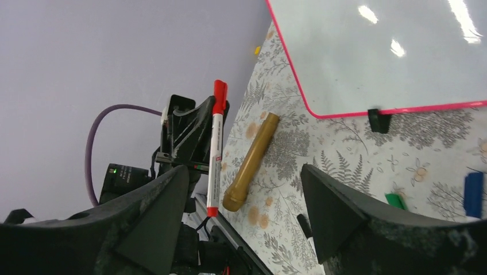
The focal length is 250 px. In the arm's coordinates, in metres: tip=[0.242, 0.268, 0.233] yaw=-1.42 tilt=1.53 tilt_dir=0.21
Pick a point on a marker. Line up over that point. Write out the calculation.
Marker: at (215, 150)
Where the gripper would land: (432, 229)
Error right in the image ≈ -0.074 m
Error up in the image ≈ 0.062 m
Image right, in the arm's axes = (cos(yaw), sin(yaw)) = (cos(-1.42), sin(-1.42)) = (0.150, -0.989)
Image up, in the arm's axes = (-sin(yaw), cos(yaw)) = (0.989, 0.150)
Move = error right * image right + error up * image up = -0.074 * (0.150, -0.989) + 0.062 * (0.989, 0.150) = (0.050, 0.082) m
Target = tip + move = (0.242, 0.268) + (0.050, 0.082) = (0.292, 0.350) m
Length of the move = sqrt(0.050^2 + 0.082^2) = 0.096 m
Lined up already (within 0.02 m)? 0.096 >= 0.02, so no
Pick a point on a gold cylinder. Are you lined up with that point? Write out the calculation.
Gold cylinder: at (251, 162)
Where the gripper would land: (432, 229)
Error right in the image ≈ -0.272 m
Error up in the image ≈ 0.204 m
Image right, in the arm's axes = (cos(yaw), sin(yaw)) = (cos(-1.42), sin(-1.42)) = (0.150, -0.989)
Image up, in the arm's axes = (-sin(yaw), cos(yaw)) = (0.989, 0.150)
Move = error right * image right + error up * image up = -0.272 * (0.150, -0.989) + 0.204 * (0.989, 0.150) = (0.161, 0.300) m
Target = tip + move = (0.242, 0.268) + (0.161, 0.300) = (0.403, 0.568) m
Length of the move = sqrt(0.161^2 + 0.300^2) = 0.340 m
Lined up (within 0.02 m)? 0.340 >= 0.02, so no
